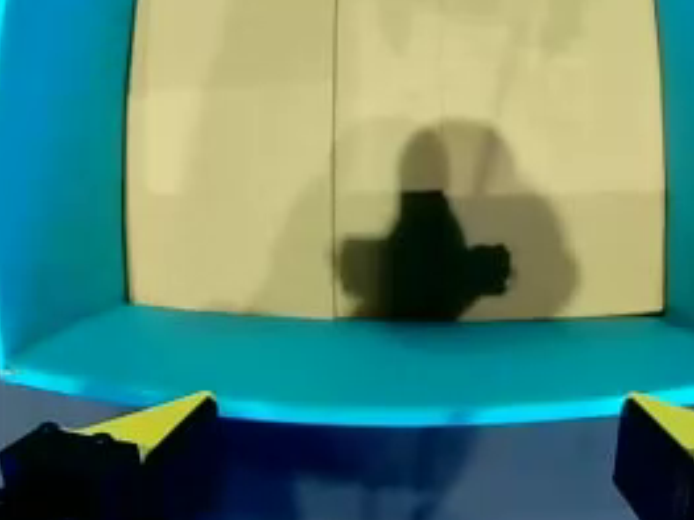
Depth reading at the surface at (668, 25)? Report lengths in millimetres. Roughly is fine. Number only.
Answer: 281
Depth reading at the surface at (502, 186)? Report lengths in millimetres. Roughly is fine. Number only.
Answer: 326
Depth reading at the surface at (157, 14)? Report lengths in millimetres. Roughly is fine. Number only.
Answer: 340
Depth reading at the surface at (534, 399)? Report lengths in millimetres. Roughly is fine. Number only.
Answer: 209
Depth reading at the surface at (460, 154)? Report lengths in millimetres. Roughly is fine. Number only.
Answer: 327
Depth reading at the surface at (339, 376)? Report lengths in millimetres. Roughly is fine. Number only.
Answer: 249
